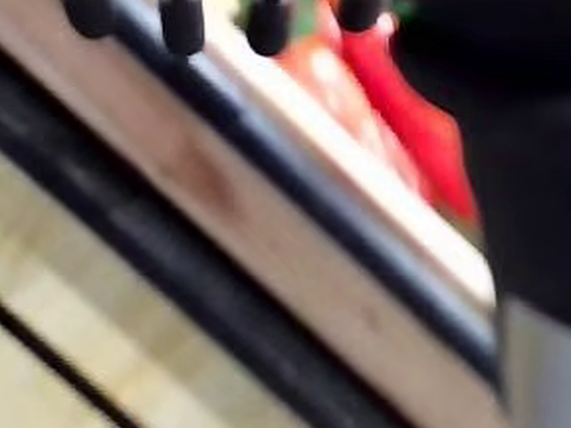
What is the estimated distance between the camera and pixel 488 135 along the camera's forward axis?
0.234ft

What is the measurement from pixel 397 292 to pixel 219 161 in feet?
0.21

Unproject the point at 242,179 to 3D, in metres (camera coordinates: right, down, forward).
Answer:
(-0.013, -0.010, 0.175)

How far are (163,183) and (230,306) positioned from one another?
0.156 ft

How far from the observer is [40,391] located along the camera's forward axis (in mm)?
257

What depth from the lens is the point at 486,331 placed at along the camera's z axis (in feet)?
0.62

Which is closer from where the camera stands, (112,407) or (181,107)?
(181,107)

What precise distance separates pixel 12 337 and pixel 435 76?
0.738 ft

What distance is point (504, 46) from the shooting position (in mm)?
64

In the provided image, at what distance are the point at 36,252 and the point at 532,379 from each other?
0.567ft

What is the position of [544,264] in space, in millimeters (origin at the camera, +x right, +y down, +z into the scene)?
(30, 5, 79)

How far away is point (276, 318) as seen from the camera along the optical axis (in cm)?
20.9

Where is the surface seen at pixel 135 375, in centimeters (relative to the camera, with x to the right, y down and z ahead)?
(-5.9, 6.3, 23.8)

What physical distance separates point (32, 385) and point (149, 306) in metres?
0.09

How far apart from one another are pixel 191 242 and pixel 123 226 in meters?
0.02

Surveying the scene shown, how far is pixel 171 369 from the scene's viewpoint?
0.23 m

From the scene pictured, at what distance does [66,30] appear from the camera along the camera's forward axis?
0.16m

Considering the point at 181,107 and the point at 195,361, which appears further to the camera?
the point at 195,361

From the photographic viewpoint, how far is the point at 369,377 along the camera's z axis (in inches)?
8.28

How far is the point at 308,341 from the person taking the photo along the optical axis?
8.30 inches
